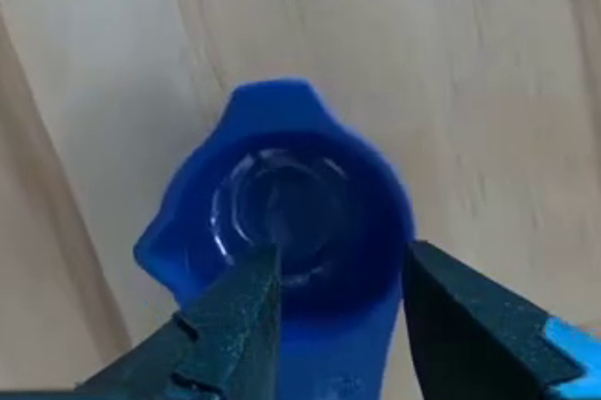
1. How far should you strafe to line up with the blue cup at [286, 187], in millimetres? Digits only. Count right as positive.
-12
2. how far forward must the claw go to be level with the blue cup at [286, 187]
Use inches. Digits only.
1.1
